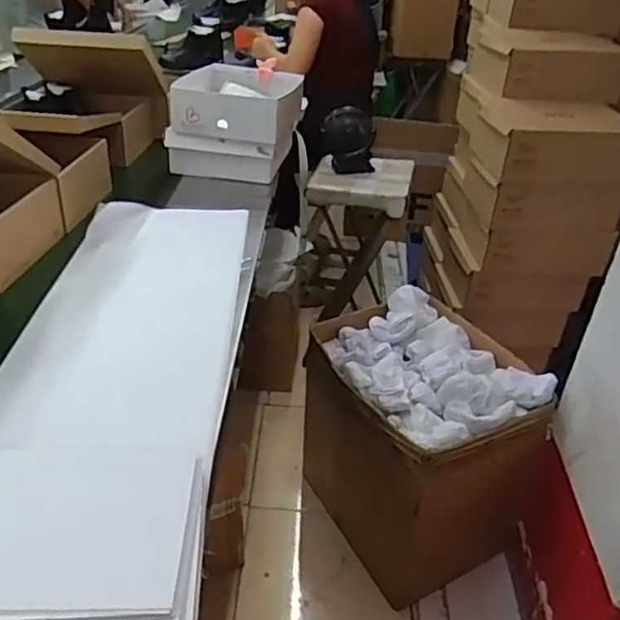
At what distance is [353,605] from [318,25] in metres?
1.637

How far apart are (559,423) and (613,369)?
250 mm

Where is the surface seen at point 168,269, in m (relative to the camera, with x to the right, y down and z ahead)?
(-0.257, -0.074, 1.119)

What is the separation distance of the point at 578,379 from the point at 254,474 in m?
0.872

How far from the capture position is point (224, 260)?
1.140 metres

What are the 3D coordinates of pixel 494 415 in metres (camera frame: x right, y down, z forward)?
(0.346, 0.198, 1.160)

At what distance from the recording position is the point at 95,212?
1.255 m

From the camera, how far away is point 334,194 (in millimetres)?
1709

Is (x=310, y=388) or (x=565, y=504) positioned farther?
(x=310, y=388)

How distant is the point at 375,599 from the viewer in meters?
1.386

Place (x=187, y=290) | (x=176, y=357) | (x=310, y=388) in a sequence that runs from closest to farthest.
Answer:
(x=176, y=357), (x=187, y=290), (x=310, y=388)

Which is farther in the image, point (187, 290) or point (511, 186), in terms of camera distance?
point (511, 186)

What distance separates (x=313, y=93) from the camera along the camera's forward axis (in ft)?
6.594

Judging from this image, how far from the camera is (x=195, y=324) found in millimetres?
957

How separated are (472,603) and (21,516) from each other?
1070mm

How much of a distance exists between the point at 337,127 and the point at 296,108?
0.645ft

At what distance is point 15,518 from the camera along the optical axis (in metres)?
0.663

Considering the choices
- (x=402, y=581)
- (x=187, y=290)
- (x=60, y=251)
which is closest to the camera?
(x=187, y=290)

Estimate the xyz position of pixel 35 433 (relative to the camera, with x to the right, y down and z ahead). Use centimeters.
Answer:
(-33.6, 15.2, 75.1)

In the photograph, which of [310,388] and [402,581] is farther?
[310,388]

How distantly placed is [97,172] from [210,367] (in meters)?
0.706

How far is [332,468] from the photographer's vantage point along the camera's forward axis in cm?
147.7

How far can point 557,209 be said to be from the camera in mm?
1451
